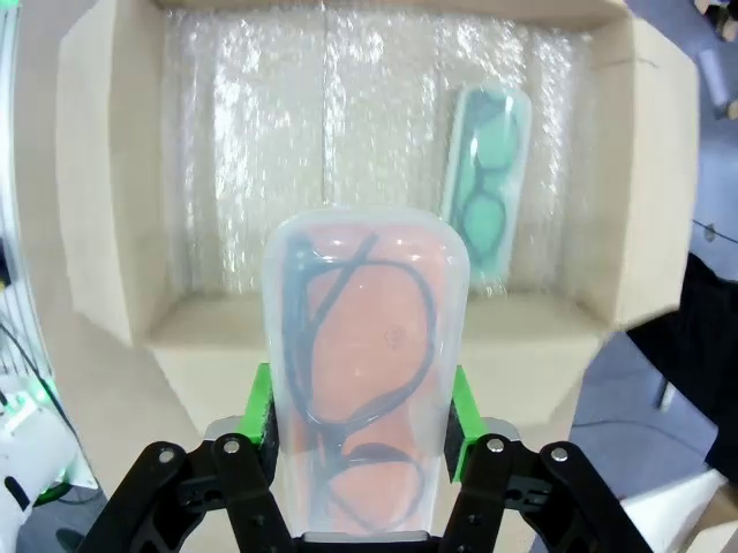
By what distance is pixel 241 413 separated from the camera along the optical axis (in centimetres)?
32.6

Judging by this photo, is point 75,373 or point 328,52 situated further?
point 75,373

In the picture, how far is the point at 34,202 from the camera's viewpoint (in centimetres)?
31.8

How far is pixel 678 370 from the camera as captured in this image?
59.7 cm

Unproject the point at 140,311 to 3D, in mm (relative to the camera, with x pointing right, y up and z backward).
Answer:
(-162, -19, -264)

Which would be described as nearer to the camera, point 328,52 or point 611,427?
point 328,52

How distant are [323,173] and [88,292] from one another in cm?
21.5

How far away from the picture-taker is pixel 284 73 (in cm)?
29.5

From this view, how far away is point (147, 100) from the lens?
0.25m

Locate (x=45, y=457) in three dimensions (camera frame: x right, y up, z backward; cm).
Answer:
(-53.2, -28.4, -49.0)

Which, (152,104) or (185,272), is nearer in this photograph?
(152,104)

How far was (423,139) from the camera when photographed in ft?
1.06

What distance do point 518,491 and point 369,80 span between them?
0.30m

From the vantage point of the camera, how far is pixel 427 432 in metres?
0.12

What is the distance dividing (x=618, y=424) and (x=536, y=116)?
5.804 ft

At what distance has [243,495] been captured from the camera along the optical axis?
8.1 centimetres
